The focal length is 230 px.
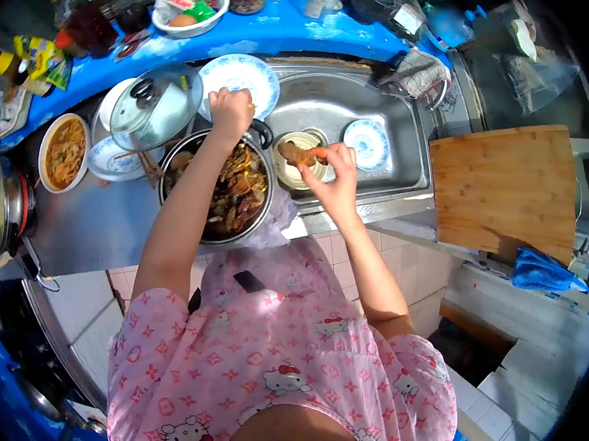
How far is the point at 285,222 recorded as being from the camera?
548 mm

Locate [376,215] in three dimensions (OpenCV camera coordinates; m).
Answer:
(0.248, -0.015, 0.650)

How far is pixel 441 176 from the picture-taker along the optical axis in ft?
2.065

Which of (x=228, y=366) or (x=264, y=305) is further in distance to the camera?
(x=264, y=305)

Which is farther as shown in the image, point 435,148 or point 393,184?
point 393,184

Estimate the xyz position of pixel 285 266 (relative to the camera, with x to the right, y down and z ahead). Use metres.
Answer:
(-0.018, 0.097, 0.469)

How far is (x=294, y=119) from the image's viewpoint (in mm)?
742

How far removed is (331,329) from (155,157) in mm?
488

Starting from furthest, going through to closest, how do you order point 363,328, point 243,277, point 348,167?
1. point 243,277
2. point 348,167
3. point 363,328

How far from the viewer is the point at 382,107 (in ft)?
2.358

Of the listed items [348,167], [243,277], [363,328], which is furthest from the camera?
[243,277]

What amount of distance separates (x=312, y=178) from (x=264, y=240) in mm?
256

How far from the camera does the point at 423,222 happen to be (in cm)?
92.0

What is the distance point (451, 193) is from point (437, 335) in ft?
6.881

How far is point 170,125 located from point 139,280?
0.326 meters

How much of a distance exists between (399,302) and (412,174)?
63.1cm

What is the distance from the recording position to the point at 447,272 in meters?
1.860

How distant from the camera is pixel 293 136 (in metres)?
0.683

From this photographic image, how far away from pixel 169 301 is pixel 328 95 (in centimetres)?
76.3

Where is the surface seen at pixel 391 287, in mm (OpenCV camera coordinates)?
(169, 113, 349)

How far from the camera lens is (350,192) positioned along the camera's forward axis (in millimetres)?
329

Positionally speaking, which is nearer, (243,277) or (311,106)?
(243,277)

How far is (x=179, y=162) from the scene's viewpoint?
1.319 feet
